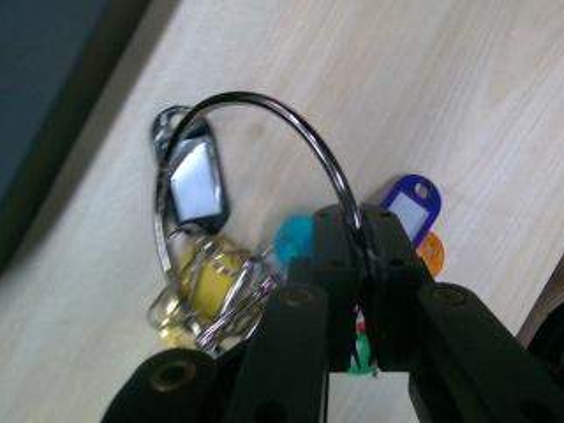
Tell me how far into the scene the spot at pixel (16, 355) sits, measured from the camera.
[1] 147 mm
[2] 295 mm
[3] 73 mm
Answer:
[1]
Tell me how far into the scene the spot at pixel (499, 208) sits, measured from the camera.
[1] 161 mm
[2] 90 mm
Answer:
[1]
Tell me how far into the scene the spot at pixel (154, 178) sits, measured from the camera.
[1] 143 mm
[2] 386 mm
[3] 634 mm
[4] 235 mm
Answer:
[1]
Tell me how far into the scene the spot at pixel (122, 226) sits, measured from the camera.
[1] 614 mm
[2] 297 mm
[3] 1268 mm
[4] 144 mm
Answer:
[4]
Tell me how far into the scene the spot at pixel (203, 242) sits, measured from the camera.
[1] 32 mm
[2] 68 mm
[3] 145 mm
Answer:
[3]
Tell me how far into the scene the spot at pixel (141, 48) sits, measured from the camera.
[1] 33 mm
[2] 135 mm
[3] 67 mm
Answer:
[2]
